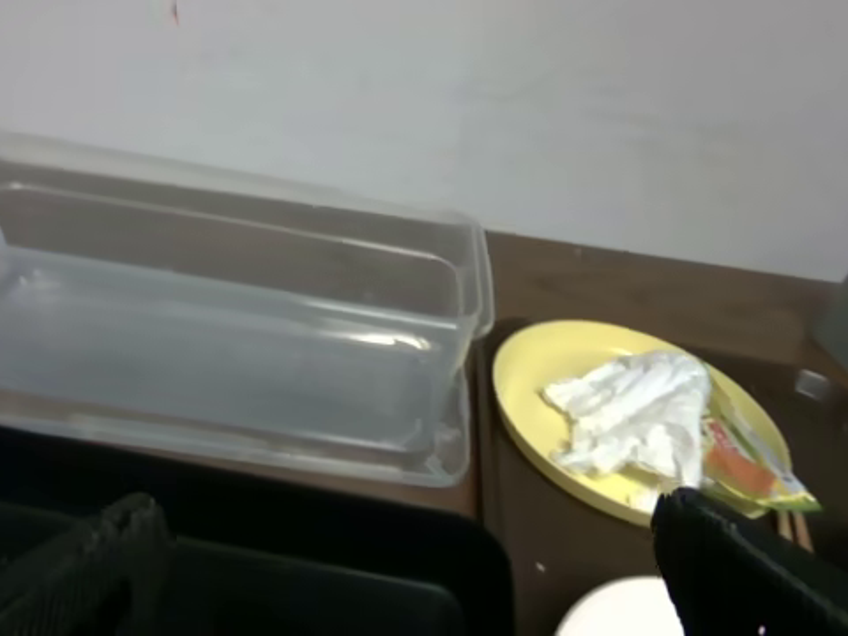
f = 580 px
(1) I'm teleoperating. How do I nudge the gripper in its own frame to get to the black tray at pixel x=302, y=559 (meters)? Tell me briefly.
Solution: 0.047 metres left, 0.140 metres down and 0.114 metres forward.
